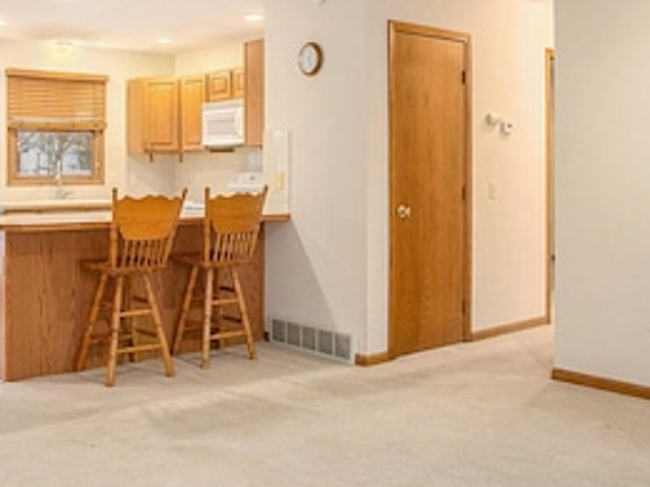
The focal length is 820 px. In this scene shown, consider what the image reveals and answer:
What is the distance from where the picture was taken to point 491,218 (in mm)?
5848

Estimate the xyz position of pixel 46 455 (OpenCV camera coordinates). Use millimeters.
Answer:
(-1148, 865, 3366)

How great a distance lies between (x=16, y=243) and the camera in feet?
14.8

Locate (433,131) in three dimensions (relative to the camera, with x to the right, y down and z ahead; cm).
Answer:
(69, -74, 539)

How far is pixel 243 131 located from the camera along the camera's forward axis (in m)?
6.84

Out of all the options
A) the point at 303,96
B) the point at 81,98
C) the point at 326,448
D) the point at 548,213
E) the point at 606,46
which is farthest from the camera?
the point at 81,98

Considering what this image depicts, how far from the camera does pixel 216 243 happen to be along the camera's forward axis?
16.3 feet

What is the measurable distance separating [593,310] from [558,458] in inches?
52.2

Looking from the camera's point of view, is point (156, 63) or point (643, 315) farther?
point (156, 63)

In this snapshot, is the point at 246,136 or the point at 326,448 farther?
the point at 246,136

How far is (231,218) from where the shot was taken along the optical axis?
16.1ft

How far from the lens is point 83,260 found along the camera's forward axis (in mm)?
4775

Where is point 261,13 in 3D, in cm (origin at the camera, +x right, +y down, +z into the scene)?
(-50, -180, 629)

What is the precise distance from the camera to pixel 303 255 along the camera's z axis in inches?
214

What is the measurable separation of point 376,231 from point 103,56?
422 centimetres

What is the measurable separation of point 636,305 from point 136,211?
267 cm

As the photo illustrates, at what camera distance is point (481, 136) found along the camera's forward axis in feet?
18.8

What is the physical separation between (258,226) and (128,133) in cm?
355

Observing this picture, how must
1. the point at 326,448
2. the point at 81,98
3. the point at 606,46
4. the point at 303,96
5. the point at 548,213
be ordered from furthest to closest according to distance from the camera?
the point at 81,98 > the point at 548,213 > the point at 303,96 > the point at 606,46 > the point at 326,448

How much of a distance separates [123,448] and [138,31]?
178 inches

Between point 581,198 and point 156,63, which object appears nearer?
point 581,198

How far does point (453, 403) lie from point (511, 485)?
3.59 ft

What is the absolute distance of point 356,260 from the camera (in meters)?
5.08
